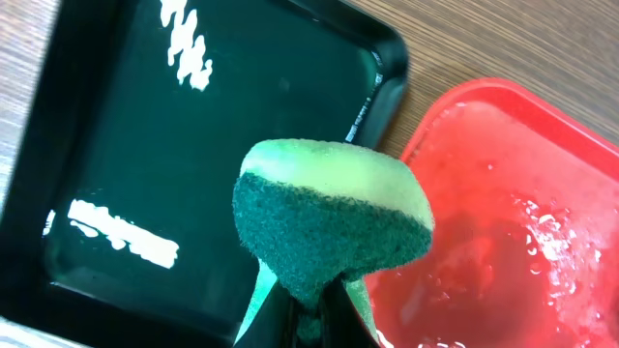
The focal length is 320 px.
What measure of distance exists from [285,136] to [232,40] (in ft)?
0.238

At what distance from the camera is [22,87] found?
0.207m

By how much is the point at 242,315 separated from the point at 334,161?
0.217 meters

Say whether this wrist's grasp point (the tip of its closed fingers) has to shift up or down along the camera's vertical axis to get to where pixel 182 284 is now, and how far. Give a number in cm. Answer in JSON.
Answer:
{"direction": "down", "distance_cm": 5.2}

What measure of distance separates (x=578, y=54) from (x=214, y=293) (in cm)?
32.5

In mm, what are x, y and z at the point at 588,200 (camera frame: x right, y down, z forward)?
(220, 20, 246)

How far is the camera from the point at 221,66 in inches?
8.25

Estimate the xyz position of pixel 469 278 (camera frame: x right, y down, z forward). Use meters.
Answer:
(0.132, 0.086, 0.257)

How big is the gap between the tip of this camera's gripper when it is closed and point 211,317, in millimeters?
194

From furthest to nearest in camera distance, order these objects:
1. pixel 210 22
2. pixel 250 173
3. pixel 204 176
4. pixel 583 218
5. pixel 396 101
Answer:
pixel 583 218 → pixel 204 176 → pixel 210 22 → pixel 396 101 → pixel 250 173

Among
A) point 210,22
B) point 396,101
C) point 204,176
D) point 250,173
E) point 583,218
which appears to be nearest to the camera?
point 250,173

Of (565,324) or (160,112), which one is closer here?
(160,112)

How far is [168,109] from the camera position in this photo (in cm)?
21.4

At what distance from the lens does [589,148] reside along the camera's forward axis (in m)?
0.227

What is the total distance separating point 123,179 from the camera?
22.3 centimetres

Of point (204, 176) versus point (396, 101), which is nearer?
point (396, 101)

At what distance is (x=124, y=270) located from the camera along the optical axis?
9.42 inches

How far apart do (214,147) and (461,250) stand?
20.8 centimetres

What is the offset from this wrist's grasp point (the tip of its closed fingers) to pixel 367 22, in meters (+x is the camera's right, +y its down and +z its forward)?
(0.034, -0.122, 0.087)

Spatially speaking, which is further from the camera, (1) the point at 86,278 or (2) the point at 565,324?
(2) the point at 565,324

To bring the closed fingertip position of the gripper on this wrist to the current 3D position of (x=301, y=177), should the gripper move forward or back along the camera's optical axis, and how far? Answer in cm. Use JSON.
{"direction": "back", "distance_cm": 1.9}

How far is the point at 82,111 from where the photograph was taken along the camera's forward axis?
0.678ft

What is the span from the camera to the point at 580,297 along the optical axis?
0.876 ft

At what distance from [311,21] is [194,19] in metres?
0.076

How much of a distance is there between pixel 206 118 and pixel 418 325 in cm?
23.9

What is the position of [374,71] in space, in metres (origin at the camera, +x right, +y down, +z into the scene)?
(0.044, -0.071, 0.215)

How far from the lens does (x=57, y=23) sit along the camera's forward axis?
0.540 feet
